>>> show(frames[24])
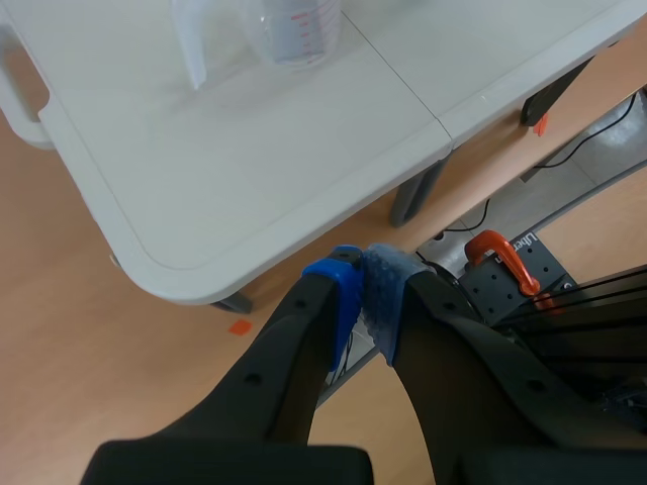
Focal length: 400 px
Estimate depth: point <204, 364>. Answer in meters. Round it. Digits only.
0.49
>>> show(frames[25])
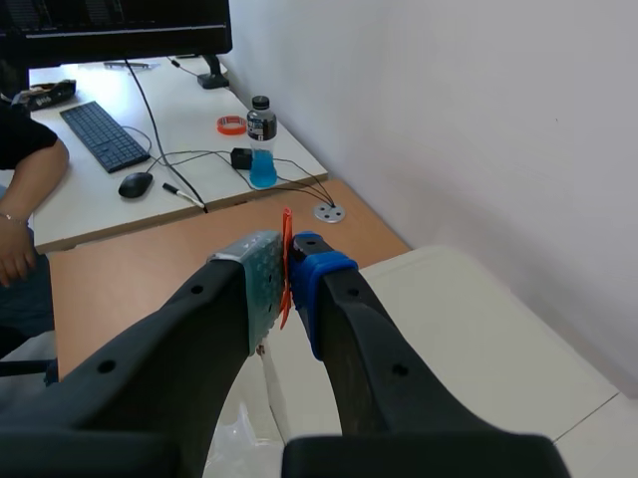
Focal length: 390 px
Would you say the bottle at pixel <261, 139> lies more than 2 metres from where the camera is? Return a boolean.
False
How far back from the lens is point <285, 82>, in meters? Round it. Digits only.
1.18
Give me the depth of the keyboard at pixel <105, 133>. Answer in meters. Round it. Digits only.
1.11
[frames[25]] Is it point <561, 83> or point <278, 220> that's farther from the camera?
point <278, 220>
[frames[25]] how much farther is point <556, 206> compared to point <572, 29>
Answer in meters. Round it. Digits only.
0.09
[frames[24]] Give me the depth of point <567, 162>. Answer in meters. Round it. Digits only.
1.27
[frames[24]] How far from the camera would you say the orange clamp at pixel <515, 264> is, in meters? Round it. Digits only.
0.48
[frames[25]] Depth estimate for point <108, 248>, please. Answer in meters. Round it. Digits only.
0.81
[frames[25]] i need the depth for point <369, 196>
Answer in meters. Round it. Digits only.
0.99
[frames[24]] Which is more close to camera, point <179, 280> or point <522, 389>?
point <522, 389>
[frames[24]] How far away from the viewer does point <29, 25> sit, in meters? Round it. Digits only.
0.36
